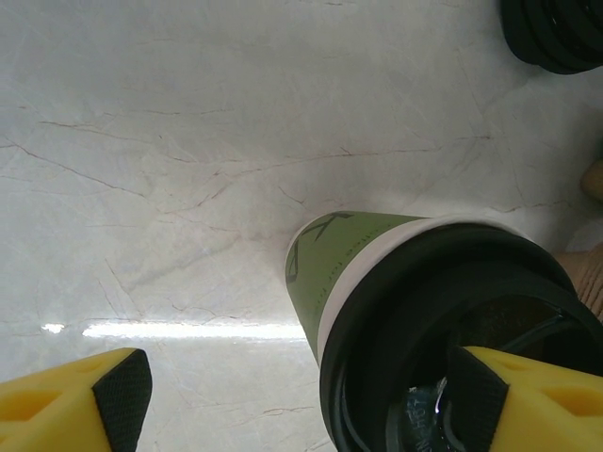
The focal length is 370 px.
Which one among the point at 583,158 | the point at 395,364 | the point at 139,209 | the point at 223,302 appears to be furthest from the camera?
the point at 583,158

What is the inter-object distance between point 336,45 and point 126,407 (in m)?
0.19

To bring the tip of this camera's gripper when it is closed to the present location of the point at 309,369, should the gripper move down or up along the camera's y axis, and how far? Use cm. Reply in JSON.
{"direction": "down", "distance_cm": 5.4}

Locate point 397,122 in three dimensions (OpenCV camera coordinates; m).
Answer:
(0.059, -0.061, 0.217)

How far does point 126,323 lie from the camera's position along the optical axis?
0.643ft

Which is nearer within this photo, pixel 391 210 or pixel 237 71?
pixel 237 71

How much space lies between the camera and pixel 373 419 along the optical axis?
0.10m

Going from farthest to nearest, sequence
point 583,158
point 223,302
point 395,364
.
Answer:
point 583,158, point 223,302, point 395,364

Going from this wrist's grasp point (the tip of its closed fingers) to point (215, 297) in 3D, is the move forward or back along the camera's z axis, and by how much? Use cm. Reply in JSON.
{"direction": "forward", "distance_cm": 11.4}

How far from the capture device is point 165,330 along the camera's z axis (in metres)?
0.20

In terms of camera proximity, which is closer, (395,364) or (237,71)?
(395,364)

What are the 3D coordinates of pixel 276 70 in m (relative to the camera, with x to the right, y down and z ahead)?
(-0.010, -0.083, 0.194)

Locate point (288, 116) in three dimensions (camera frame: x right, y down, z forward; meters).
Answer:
(-0.004, -0.060, 0.200)

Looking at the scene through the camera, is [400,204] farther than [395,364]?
Yes

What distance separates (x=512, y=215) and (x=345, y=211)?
0.412 feet

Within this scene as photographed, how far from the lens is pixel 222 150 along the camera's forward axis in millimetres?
194

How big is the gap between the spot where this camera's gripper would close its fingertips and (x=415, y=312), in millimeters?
33

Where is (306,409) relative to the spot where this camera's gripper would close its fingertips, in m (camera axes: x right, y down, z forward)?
(0.006, 0.081, 0.142)

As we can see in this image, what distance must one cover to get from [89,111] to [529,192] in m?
0.27

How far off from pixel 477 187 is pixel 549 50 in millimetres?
84

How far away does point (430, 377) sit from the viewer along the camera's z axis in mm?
97

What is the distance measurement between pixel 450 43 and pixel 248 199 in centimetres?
15.1

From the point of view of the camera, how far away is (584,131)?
0.838ft

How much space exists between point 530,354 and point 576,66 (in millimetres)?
187

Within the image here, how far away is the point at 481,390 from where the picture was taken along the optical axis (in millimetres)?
78

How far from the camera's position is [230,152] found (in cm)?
19.5

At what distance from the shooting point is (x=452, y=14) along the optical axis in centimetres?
21.5
